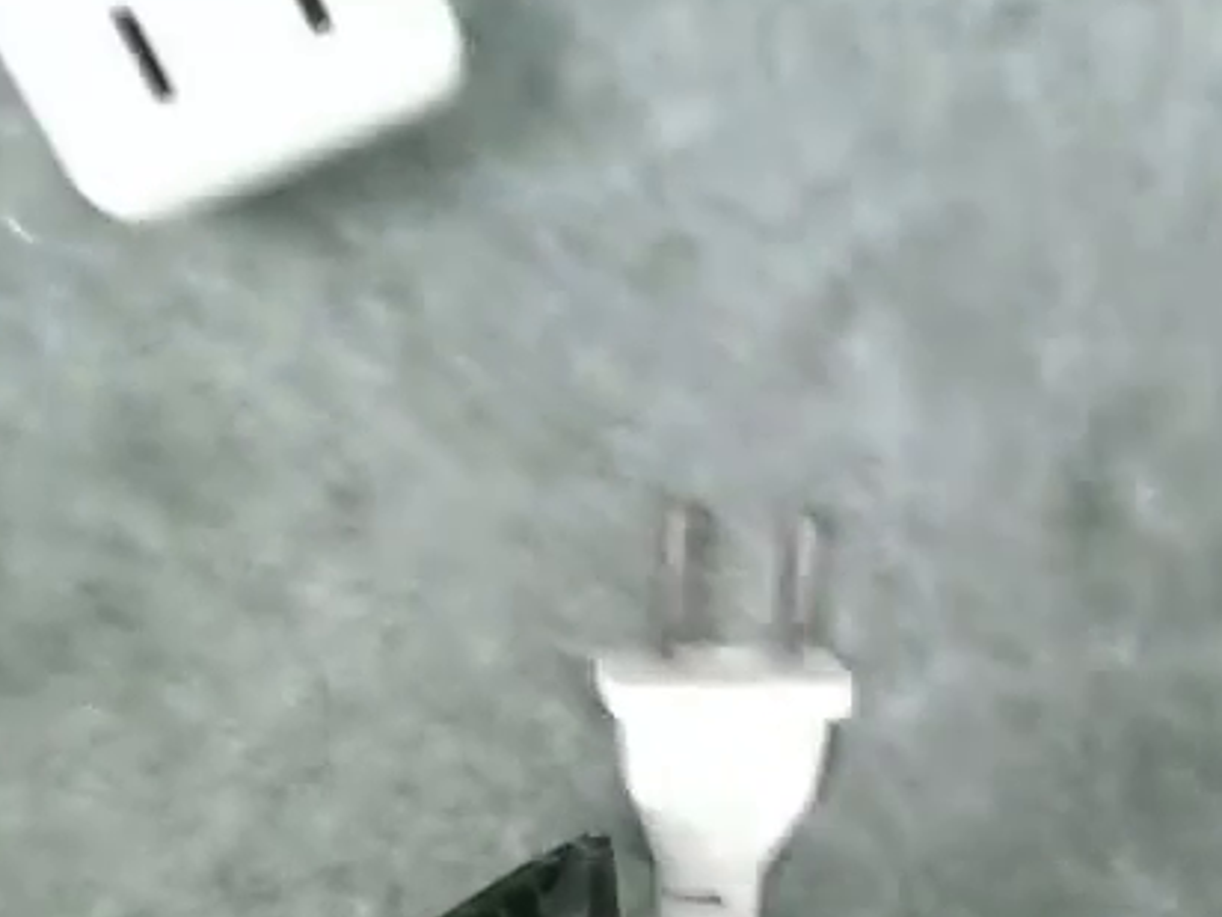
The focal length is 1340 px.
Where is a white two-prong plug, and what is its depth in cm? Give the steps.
Pixel: (725, 722)
Endpoints: (624, 778), (825, 740)
Span in the image = sqrt((825 - 624)**2 + (778 - 740)**2) = 205 px
Actual span ~ 2.1 cm
Distance = focal length * actual span / span in the image = 1340 * 2.1 / 205 = 13.7 cm
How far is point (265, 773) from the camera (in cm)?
13.5
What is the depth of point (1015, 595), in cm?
14.6
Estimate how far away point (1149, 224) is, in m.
0.136
